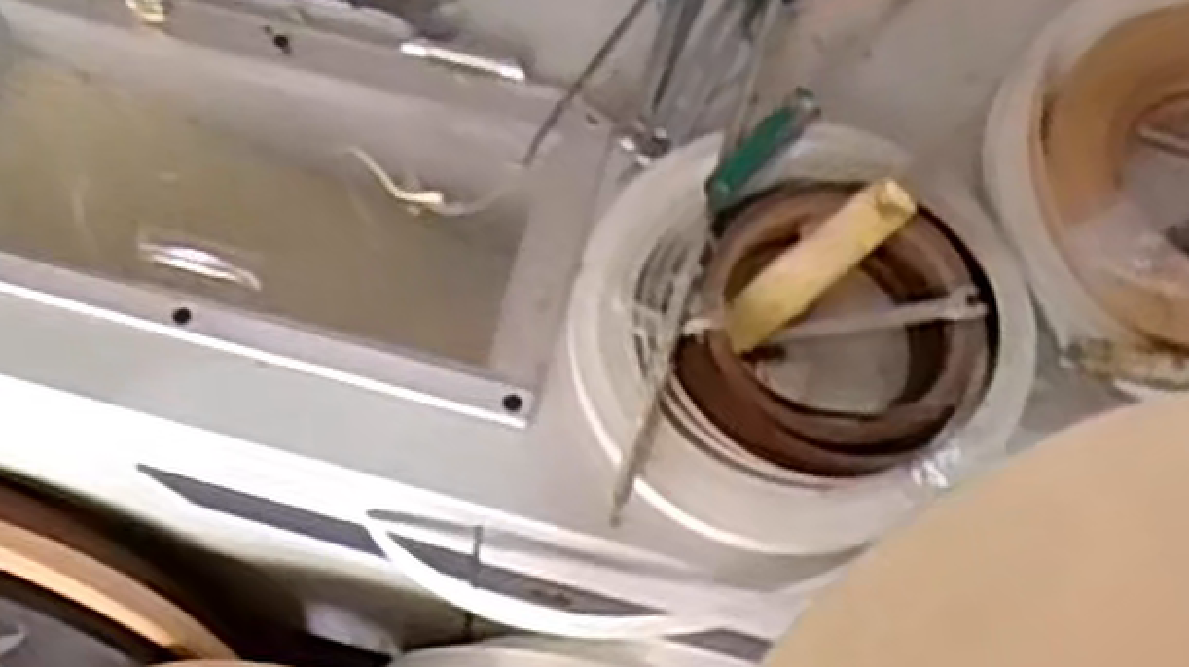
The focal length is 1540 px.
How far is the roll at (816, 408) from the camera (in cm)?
76.7
